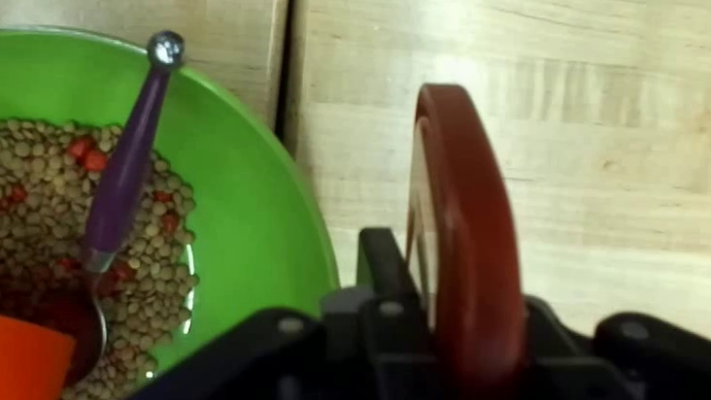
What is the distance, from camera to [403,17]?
30.2cm

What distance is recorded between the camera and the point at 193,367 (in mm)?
107

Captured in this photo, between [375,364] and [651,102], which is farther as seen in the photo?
[651,102]

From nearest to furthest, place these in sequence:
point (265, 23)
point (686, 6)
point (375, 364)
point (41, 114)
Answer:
point (375, 364) → point (41, 114) → point (265, 23) → point (686, 6)

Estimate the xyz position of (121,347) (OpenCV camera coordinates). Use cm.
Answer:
(-9.7, 6.1, 28.9)

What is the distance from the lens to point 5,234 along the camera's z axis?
0.270m

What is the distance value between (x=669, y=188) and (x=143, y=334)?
24.1 cm

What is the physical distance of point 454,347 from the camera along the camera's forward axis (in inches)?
4.33

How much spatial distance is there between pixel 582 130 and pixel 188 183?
0.566 ft

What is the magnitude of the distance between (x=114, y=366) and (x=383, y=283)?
18.4 cm

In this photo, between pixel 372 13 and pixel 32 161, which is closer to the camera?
pixel 32 161

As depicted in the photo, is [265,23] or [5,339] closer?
[5,339]

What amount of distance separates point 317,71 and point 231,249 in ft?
0.271

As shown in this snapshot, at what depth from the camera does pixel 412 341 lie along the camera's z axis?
4.70 inches

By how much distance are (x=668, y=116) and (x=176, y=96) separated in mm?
221

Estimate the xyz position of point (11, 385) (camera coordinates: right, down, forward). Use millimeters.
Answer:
(-115, 62, 228)

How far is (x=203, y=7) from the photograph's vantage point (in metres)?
0.287

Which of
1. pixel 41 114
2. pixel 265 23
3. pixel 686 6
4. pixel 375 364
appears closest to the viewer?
pixel 375 364

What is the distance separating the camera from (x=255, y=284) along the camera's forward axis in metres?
0.274

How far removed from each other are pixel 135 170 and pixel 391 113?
12.6 centimetres

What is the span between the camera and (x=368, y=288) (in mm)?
146

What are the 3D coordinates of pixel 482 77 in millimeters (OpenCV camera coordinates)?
(53, -53, 312)

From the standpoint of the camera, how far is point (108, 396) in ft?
0.943
